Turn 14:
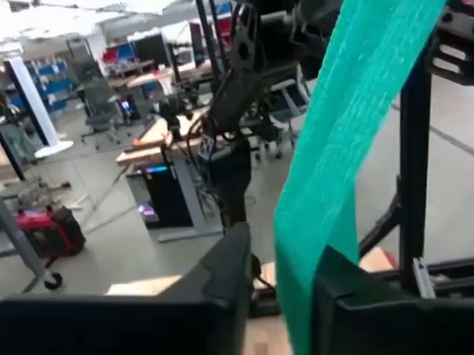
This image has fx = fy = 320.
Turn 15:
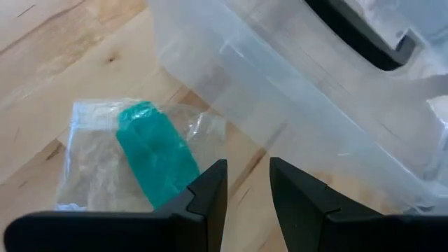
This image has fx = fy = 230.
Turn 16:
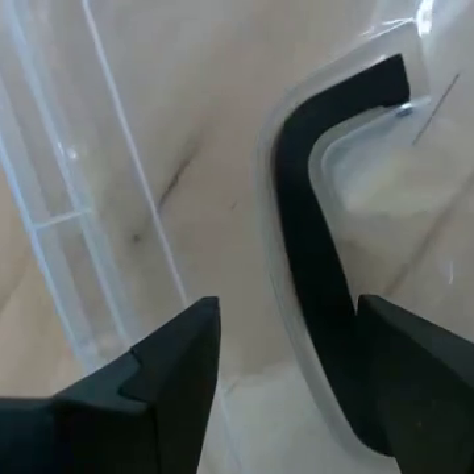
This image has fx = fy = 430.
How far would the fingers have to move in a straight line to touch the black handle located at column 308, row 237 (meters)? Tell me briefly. 0.021 metres in a straight line.
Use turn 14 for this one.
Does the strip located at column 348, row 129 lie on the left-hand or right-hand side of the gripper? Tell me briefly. Hmm, right.
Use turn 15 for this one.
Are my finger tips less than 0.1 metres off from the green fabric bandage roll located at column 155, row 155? Nope
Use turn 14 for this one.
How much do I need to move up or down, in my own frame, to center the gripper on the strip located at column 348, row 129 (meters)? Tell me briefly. You need 0.039 metres up.
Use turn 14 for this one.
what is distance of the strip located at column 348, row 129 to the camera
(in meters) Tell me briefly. Approximately 0.084 metres.
